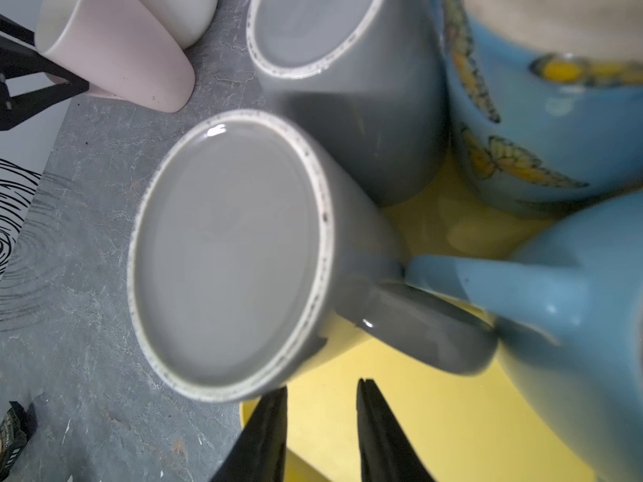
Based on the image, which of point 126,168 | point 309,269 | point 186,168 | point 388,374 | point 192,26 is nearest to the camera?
point 309,269

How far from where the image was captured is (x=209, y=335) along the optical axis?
72mm

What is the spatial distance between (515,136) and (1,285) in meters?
0.702

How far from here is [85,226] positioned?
1.138 feet

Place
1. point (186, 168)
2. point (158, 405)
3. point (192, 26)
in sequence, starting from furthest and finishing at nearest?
point (192, 26) > point (158, 405) > point (186, 168)

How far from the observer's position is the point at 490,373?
134 millimetres

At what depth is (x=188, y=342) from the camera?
75mm

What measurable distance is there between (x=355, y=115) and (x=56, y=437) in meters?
0.454

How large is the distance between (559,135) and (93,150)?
0.488 m

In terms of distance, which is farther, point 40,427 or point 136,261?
point 40,427

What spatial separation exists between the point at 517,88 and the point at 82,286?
440 mm

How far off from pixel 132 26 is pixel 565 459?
37.8 centimetres

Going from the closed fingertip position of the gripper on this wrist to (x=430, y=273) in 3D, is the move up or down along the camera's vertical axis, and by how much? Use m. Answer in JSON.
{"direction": "up", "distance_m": 0.039}

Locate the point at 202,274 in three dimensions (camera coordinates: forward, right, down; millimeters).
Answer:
(77, -34, 9)

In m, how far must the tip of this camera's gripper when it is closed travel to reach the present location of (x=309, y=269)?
0.056

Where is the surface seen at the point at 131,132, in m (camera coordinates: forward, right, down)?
(0.330, -0.234, -0.126)

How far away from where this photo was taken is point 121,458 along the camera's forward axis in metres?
0.251

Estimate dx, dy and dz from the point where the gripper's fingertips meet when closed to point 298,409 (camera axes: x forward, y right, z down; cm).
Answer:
(8.2, -1.4, 5.3)

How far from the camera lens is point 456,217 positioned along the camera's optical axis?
15.1cm

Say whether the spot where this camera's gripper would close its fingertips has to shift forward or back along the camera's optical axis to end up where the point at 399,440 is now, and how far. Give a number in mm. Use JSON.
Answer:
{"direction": "back", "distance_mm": 29}

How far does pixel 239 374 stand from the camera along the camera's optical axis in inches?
2.56

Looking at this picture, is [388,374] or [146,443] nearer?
[388,374]

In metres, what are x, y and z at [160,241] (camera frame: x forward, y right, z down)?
(0.085, -0.051, 0.000)

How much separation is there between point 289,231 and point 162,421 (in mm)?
262

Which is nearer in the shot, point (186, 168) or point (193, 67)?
point (186, 168)

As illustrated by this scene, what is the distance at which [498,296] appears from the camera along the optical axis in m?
0.070

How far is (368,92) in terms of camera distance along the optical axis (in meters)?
0.087
